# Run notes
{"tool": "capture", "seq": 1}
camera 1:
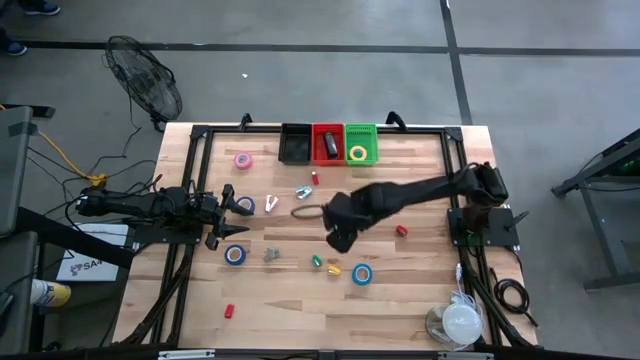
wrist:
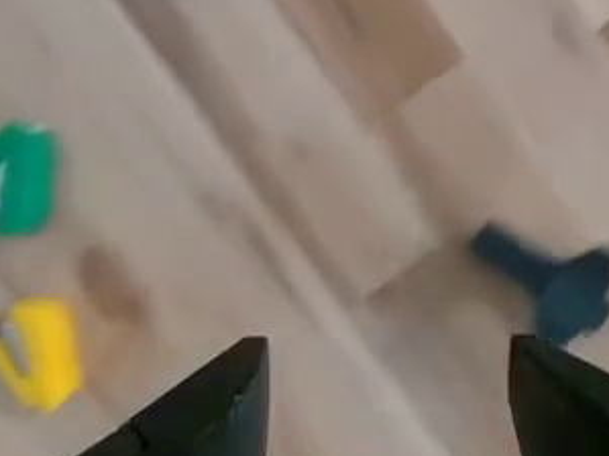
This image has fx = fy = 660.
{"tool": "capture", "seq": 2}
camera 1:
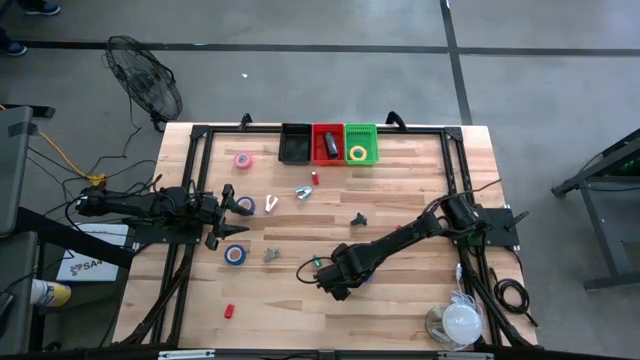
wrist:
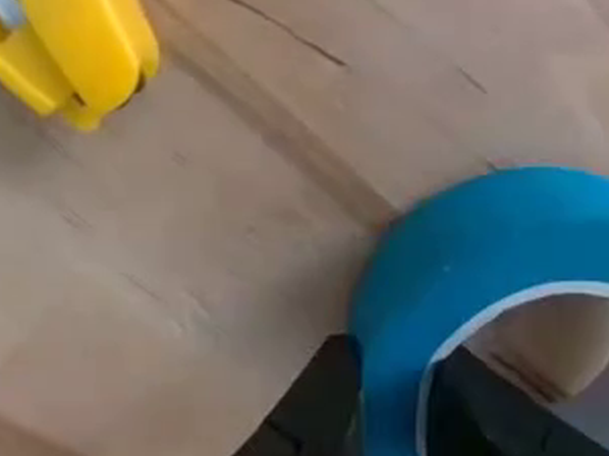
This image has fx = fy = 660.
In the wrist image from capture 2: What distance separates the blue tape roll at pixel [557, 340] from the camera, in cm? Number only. 12.6
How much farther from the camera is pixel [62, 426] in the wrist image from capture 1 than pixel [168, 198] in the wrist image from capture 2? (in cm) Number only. 14.1
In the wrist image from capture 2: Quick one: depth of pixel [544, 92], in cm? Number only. 11.1
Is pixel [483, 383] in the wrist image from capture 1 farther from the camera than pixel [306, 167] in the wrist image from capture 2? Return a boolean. True
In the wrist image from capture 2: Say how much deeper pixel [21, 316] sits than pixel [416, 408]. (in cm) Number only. 2.2
